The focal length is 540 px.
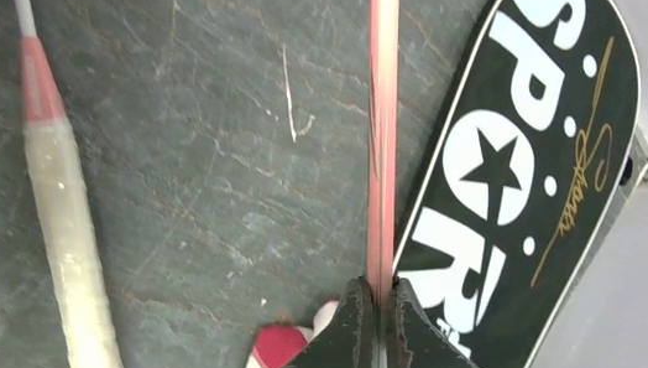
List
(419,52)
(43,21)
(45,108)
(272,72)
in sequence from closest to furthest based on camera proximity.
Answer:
(45,108) < (43,21) < (272,72) < (419,52)

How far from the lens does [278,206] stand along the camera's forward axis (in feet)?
1.32

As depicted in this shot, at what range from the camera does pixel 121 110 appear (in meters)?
0.36

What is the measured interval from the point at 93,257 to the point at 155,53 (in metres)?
0.13

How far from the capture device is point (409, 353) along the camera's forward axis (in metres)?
0.09

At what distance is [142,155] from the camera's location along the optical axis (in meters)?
0.36

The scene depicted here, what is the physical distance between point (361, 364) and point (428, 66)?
41.1cm

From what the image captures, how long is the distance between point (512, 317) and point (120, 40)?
0.37 m

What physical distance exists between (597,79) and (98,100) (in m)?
0.46

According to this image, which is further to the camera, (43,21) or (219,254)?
(219,254)

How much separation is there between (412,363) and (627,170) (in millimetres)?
576

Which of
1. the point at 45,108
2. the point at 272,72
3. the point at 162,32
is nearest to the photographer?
the point at 45,108

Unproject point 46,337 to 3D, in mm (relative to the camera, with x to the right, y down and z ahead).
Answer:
(-166, 93, 336)

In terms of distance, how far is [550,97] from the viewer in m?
0.49

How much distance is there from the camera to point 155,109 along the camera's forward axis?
0.37 meters

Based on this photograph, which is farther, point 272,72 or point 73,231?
point 272,72

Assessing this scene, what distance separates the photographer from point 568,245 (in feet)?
1.62

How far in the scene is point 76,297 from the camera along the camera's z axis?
0.32 metres

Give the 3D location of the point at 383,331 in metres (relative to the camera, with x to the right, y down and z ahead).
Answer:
(0.012, 0.028, 0.100)

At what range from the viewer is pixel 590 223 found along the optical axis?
0.51 meters

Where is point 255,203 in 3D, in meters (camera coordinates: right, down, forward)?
(-0.048, 0.015, 0.395)

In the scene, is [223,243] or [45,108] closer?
[45,108]

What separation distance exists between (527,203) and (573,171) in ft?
0.24
